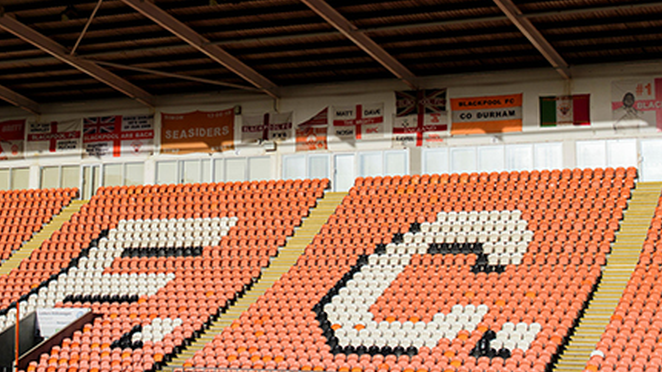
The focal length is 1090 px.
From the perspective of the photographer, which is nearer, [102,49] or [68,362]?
[68,362]

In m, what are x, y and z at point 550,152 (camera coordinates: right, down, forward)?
(6.99, -1.08, 35.39)

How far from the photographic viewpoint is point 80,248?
3610 centimetres

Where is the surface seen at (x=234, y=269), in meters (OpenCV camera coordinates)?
(-2.96, 2.54, 33.24)

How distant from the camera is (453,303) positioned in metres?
28.8

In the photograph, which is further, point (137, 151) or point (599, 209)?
point (137, 151)

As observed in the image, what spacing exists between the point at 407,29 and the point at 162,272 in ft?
34.9

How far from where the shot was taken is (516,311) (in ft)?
91.5

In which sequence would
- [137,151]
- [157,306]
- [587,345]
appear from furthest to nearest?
[137,151] > [157,306] > [587,345]

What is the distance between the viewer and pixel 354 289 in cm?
3037

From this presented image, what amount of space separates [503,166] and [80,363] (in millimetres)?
15023

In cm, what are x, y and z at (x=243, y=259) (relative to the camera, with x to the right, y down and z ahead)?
(-272, 225, 3377)

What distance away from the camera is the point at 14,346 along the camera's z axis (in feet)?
97.5

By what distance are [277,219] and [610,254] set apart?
10895mm

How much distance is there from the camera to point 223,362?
27180 mm

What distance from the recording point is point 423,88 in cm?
3667

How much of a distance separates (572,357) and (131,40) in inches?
656

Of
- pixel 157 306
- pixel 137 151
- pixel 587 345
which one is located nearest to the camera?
pixel 587 345

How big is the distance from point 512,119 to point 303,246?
8.06m

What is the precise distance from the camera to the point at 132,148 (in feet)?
132

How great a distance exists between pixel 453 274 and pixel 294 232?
6.50m

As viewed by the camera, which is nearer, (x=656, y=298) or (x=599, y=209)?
(x=656, y=298)

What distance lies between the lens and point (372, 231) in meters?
33.6
